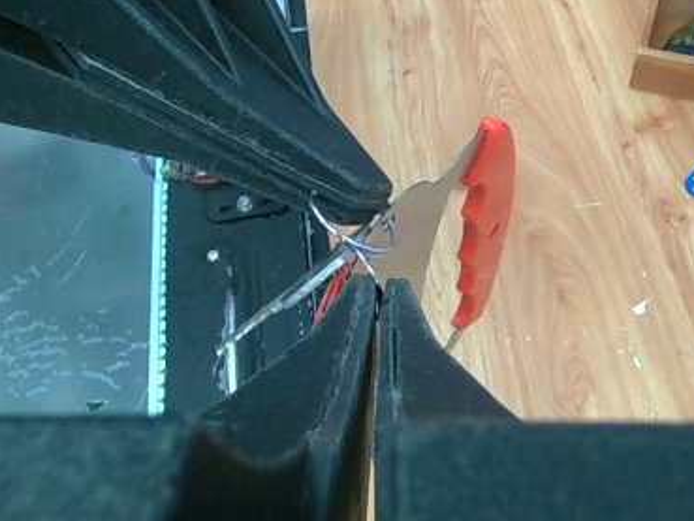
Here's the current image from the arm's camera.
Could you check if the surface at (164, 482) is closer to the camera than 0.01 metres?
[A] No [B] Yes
[A]
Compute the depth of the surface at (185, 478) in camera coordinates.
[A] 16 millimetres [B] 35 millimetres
[B]
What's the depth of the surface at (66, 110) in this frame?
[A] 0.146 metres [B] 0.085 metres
[A]
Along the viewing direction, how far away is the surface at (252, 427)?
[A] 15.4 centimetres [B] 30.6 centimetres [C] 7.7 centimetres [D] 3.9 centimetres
[C]
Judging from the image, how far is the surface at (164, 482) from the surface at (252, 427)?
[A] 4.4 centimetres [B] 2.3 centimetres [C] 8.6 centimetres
[A]
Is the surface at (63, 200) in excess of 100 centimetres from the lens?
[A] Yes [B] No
[B]
